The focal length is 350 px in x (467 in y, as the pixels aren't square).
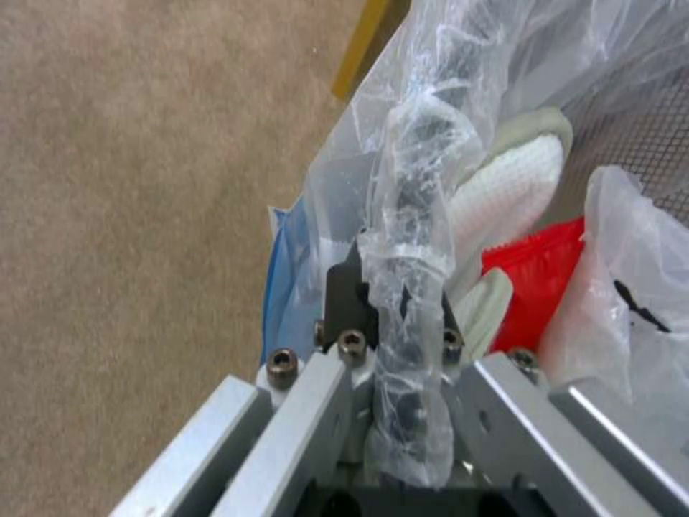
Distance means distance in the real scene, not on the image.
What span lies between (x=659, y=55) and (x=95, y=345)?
1.447ft

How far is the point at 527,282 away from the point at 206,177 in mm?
396

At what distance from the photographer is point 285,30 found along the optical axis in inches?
22.84

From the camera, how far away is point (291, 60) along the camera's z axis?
0.563 meters

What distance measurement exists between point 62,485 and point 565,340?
38.3 centimetres

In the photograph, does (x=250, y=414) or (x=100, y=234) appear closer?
(x=250, y=414)

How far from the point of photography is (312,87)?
563mm

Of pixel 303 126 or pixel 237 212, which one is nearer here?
pixel 237 212

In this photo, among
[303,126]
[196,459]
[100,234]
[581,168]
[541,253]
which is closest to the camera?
[196,459]

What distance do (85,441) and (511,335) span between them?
1.169ft

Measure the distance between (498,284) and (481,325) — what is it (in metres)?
0.015

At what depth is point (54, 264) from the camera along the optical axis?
0.343 metres

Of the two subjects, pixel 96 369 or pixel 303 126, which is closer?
pixel 96 369

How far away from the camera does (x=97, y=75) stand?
16.76 inches

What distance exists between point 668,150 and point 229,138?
44.1 centimetres

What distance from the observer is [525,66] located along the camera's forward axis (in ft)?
0.462

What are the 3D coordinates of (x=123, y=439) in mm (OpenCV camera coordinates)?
(-205, 123, 319)

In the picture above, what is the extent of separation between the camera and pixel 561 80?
14.8 cm

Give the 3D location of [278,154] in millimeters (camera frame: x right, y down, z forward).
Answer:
(-94, -115, 493)

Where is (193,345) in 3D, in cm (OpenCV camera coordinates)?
(-16.0, 6.6, 36.8)

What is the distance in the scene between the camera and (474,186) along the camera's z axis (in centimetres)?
14.6

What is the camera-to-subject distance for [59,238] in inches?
13.87

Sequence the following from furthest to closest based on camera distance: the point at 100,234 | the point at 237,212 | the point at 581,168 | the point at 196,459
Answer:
the point at 237,212 > the point at 100,234 > the point at 581,168 > the point at 196,459
